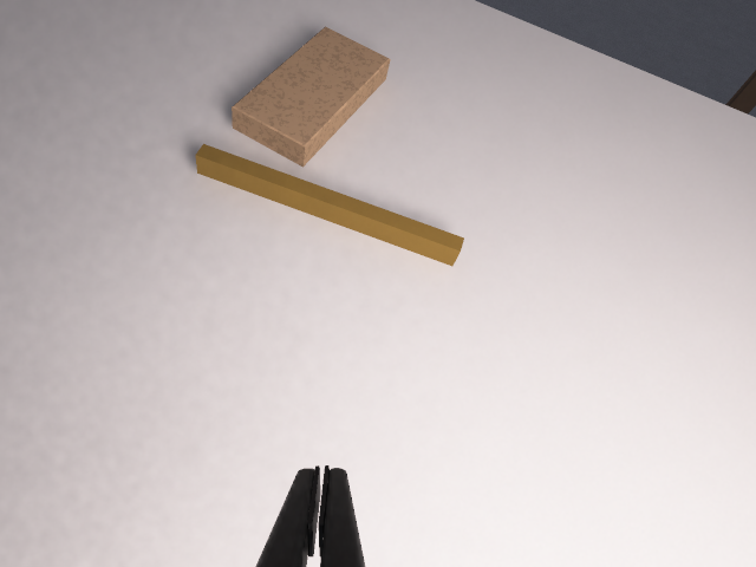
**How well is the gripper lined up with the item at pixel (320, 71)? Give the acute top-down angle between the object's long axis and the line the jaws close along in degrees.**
approximately 59 deg

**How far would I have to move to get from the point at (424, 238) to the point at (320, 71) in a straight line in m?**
approximately 0.13 m

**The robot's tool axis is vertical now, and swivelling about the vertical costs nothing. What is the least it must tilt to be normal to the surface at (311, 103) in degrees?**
approximately 0 deg

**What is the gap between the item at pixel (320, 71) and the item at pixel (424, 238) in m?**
approximately 0.02 m

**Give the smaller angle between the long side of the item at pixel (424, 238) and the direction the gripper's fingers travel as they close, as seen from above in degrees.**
approximately 19 deg

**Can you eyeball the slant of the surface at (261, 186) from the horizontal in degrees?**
approximately 89 deg

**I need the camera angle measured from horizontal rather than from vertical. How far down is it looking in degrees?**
approximately 56 deg

